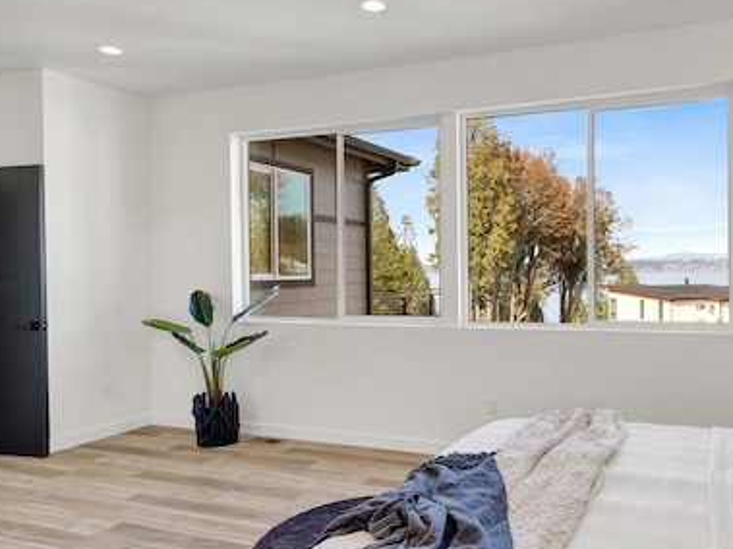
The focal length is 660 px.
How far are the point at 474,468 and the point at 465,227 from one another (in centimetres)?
267

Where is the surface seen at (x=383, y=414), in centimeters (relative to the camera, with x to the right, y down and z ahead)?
(14, 101, 469)

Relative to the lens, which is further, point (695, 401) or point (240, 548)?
point (695, 401)

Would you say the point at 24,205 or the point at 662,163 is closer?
the point at 662,163

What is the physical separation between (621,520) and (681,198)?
9.13 feet

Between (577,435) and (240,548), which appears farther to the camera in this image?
(240,548)

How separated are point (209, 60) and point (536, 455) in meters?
3.66

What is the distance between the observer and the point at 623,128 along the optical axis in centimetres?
407

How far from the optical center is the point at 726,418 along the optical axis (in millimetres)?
3545

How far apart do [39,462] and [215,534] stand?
214cm

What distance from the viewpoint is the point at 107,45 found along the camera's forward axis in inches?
178

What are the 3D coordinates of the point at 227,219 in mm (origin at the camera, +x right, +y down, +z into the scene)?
(-1049, -414, 5379)

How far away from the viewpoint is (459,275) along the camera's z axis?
14.7 ft

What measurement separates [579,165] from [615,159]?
0.24 meters

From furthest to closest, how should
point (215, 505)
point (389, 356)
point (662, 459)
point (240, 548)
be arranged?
point (389, 356)
point (215, 505)
point (240, 548)
point (662, 459)

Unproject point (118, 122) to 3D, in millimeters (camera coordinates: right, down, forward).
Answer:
(-1882, -1162, 5581)

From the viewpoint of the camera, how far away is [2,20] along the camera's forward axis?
13.7ft

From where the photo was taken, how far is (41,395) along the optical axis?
16.2 ft

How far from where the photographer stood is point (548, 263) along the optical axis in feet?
14.0

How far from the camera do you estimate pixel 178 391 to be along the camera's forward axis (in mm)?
5605

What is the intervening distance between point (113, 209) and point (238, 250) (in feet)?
3.26

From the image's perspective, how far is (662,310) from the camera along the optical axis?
3.90 meters

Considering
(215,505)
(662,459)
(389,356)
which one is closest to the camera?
(662,459)
